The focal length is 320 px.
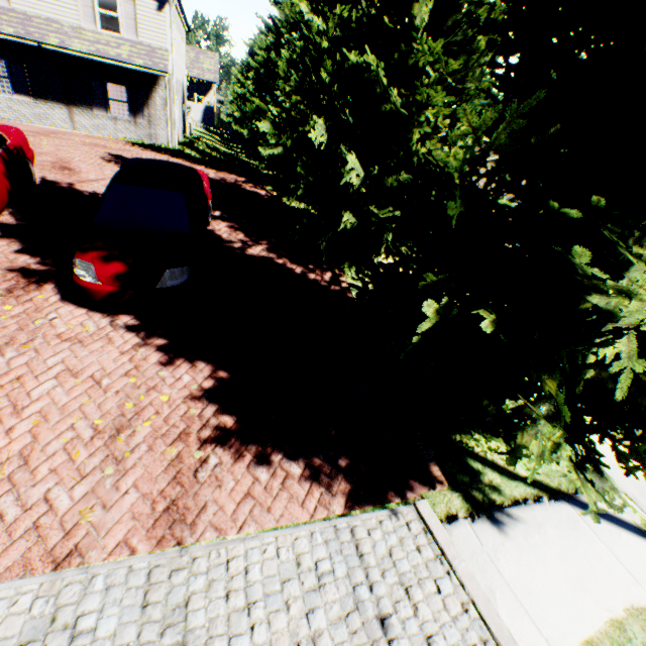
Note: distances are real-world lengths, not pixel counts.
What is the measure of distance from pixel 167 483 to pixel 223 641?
162cm

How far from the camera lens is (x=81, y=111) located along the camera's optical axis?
55.3 ft

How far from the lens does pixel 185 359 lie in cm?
517

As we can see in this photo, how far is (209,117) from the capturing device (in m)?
55.6

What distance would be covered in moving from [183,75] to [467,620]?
30591 millimetres

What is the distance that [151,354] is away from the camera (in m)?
5.10

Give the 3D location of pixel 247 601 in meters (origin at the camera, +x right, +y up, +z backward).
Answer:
(-0.71, -2.62, -3.05)

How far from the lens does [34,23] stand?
14547 mm

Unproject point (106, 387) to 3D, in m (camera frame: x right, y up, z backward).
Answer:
(-3.02, -0.89, -4.51)

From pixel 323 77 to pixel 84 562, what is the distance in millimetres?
13186

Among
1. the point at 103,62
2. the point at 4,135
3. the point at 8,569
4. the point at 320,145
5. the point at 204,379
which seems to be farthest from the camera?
the point at 103,62

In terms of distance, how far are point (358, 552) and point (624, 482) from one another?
4.60 m

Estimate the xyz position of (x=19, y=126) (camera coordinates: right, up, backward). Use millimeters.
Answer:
(-14431, 9340, -15367)

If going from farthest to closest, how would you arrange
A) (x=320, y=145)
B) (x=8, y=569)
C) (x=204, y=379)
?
(x=320, y=145)
(x=204, y=379)
(x=8, y=569)

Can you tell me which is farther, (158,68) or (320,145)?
(158,68)

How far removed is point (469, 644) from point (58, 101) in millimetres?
24557

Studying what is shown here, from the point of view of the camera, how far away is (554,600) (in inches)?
137

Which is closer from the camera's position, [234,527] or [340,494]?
[234,527]

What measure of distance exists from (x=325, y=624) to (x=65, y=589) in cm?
237

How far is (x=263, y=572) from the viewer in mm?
3270

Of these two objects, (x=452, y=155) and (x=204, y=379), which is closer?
(x=204, y=379)

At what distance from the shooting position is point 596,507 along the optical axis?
3490mm

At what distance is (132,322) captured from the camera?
18.1 ft
